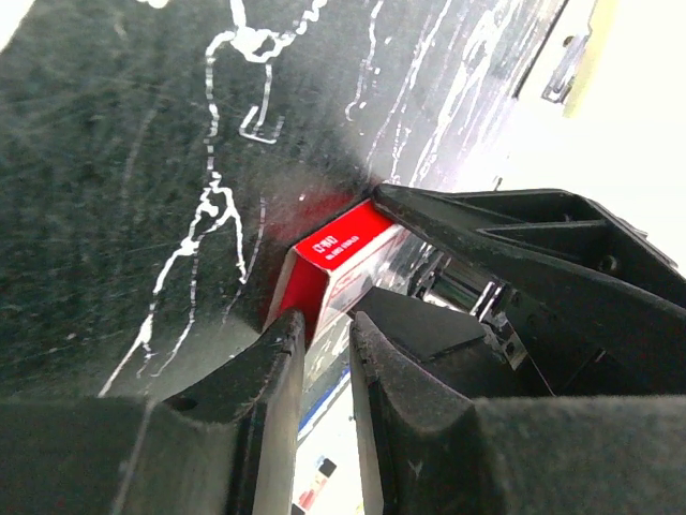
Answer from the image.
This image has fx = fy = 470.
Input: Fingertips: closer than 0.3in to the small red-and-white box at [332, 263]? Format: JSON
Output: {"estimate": false}
